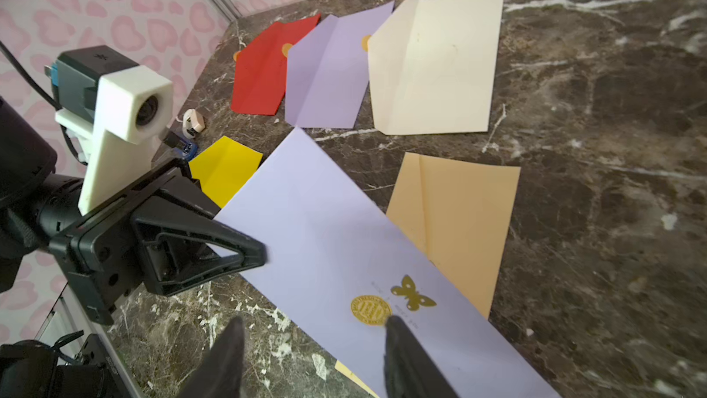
If depth keying removed only the more distant of the yellow envelope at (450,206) and the gold butterfly, would the gold butterfly stay in the picture?
Answer: Yes.
If a sensor reports each object's distance from the lens in meters, which reading would be lower, the gold butterfly or the yellow envelope?
Answer: The gold butterfly.
Answer false or true: in the wrist camera view, the gripper is to the left of the yellow envelope.
Answer: True.
